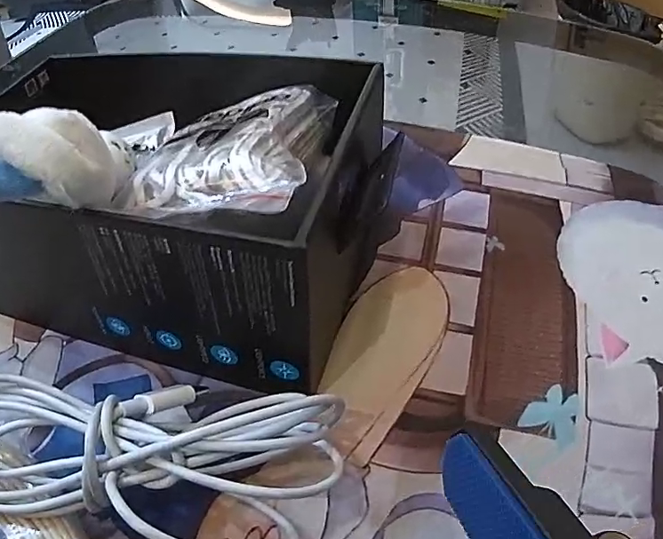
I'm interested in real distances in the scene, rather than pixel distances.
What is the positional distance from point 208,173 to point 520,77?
34.7 cm

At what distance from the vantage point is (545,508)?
0.09 m

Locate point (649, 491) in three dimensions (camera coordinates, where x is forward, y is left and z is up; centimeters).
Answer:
(15.8, -11.7, -7.5)

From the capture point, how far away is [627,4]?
1.05 metres

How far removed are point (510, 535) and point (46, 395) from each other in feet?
0.42

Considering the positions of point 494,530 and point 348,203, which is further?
point 348,203

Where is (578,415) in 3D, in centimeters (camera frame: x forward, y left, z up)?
(18.2, -9.3, -5.2)

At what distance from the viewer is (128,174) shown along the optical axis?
0.15m

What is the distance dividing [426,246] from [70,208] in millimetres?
153

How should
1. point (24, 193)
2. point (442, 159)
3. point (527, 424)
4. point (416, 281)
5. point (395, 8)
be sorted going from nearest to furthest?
point (24, 193) → point (527, 424) → point (416, 281) → point (442, 159) → point (395, 8)

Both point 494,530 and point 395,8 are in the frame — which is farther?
point 395,8

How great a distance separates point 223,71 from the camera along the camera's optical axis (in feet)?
0.76

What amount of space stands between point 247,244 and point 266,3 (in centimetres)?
49.6

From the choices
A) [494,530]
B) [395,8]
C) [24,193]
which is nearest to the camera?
[494,530]

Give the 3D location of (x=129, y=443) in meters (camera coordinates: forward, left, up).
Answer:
(0.132, 0.052, -0.047)

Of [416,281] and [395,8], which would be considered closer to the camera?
[416,281]

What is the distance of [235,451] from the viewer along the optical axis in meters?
0.13

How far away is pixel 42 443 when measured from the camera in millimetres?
160

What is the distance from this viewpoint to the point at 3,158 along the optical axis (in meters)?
0.13

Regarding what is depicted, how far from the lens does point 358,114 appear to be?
0.600 feet

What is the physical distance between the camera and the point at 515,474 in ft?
0.31

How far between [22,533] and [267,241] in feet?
0.37

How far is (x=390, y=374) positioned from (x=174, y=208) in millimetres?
98
